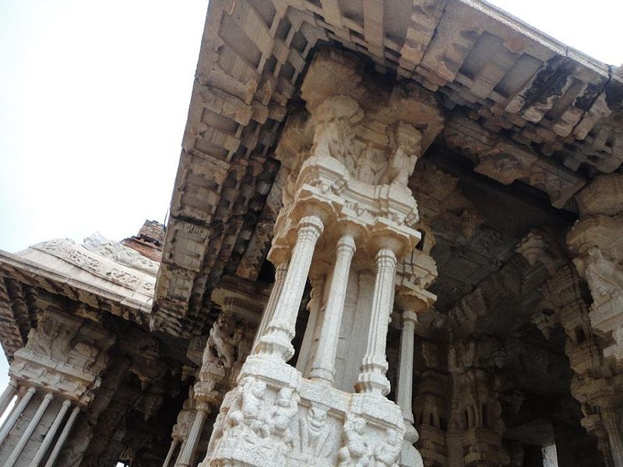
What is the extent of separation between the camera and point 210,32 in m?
4.07

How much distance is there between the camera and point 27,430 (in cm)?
892

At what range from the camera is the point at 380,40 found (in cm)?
403

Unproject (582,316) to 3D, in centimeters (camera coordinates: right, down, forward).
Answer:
(331, 102, 581)

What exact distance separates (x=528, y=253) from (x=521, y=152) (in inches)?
66.8

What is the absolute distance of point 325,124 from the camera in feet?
14.4

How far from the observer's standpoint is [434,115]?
14.9 feet

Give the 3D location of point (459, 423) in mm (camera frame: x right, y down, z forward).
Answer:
(2402, 3099, 7727)

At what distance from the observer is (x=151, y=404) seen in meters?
13.2

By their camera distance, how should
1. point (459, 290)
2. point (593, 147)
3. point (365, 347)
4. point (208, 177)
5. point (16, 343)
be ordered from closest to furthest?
1. point (365, 347)
2. point (593, 147)
3. point (208, 177)
4. point (459, 290)
5. point (16, 343)

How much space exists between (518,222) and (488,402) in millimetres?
3426

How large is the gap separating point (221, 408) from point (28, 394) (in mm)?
7796

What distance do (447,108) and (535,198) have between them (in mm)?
1772

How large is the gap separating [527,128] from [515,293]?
3379 millimetres

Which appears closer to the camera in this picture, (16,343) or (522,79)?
(522,79)

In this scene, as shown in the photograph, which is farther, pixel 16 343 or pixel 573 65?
pixel 16 343

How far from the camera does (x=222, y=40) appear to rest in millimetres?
4176

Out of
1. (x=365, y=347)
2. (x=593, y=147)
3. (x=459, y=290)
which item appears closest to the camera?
(x=365, y=347)

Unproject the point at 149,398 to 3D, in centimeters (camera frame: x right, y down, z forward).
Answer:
(-446, 452, 1303)

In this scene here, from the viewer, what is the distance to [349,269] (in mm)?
3906

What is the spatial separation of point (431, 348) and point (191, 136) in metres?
5.56

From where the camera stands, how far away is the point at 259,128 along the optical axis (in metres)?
5.21

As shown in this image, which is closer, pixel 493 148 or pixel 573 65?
pixel 573 65
